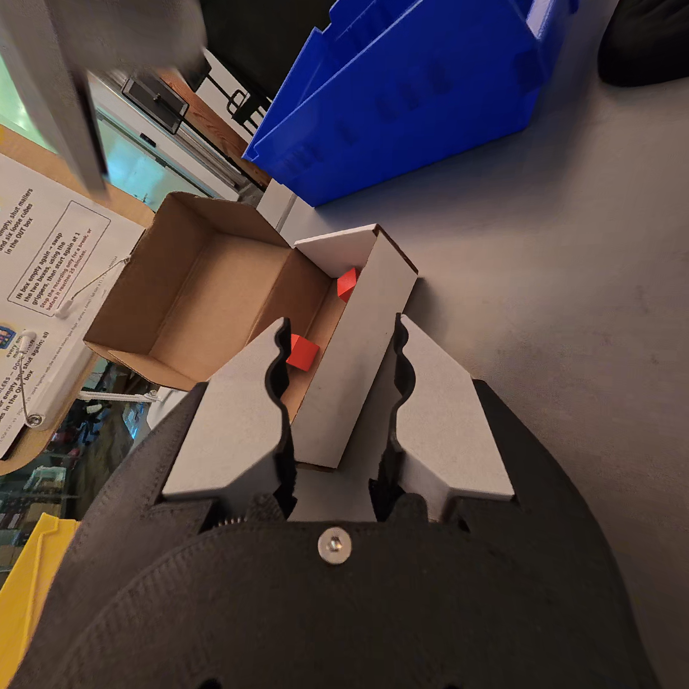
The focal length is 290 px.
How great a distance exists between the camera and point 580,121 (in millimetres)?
180

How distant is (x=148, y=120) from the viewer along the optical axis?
3196 mm

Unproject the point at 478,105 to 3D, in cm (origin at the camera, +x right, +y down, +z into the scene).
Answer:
(9.2, -16.4, 19.9)

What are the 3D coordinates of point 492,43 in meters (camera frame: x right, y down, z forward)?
(0.083, -0.169, 0.163)

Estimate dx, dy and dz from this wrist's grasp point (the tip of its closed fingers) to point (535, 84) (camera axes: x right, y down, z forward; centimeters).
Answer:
(11.6, -14.3, 2.2)

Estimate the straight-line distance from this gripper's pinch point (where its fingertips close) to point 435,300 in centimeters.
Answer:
7.9

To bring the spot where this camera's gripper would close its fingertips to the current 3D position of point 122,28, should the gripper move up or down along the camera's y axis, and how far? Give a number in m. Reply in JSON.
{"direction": "up", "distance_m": 0.089}

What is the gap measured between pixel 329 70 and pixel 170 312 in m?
0.383

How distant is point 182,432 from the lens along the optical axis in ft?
0.248

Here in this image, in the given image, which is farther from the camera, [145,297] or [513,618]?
[145,297]

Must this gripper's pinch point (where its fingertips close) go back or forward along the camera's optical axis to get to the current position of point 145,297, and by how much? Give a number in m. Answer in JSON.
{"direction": "forward", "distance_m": 0.117}

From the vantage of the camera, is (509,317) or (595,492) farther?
(509,317)

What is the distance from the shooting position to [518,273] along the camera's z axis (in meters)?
0.166

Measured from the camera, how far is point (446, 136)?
23.0cm

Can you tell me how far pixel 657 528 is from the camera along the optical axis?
0.318 feet

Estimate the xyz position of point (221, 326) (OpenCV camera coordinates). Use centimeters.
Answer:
(-11.1, -1.6, 26.0)

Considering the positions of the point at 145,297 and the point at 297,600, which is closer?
the point at 297,600

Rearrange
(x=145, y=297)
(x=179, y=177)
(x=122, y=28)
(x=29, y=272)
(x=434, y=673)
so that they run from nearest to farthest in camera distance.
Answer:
(x=434, y=673) < (x=122, y=28) < (x=145, y=297) < (x=29, y=272) < (x=179, y=177)

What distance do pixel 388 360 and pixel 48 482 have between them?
5240mm

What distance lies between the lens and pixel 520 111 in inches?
7.63

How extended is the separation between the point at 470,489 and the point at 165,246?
31.4 cm

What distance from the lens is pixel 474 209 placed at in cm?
20.8

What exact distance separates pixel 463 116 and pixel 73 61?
0.222m

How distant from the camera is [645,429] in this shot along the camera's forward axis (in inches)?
4.26

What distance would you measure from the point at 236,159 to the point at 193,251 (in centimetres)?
295.7

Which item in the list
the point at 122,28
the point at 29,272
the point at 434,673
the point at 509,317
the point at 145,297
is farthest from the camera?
the point at 29,272

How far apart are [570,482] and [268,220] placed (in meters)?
0.548
